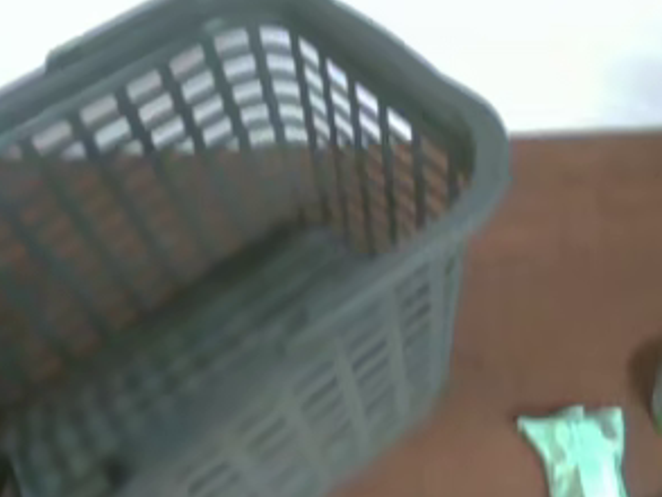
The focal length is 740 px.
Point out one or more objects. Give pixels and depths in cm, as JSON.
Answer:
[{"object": "basket", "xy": [288, 421], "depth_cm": 39.5}]

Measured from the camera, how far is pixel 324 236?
69.5 cm

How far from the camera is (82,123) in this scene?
0.529 meters

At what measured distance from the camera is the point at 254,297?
0.671 metres

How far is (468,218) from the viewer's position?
1.165 ft

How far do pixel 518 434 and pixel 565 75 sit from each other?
35.3 centimetres

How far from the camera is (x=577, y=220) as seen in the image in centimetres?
68.5

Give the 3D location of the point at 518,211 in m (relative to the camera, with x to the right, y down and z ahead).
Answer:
(0.185, -0.037, 0.704)

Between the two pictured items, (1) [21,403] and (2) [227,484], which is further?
(1) [21,403]

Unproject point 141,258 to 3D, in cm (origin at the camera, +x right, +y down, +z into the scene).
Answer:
(-16.0, 0.8, 64.7)

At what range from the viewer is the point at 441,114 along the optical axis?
415 mm

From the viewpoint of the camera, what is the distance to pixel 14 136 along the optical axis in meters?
0.503

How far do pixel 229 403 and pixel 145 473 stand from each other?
4.5cm

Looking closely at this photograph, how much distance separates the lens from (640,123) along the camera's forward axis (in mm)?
741

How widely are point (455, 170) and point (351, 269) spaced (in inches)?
10.22

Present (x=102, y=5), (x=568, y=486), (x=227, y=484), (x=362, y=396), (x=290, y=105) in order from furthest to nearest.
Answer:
1. (x=102, y=5)
2. (x=290, y=105)
3. (x=568, y=486)
4. (x=362, y=396)
5. (x=227, y=484)

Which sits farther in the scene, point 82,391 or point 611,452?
point 82,391

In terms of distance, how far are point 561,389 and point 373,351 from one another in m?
0.263
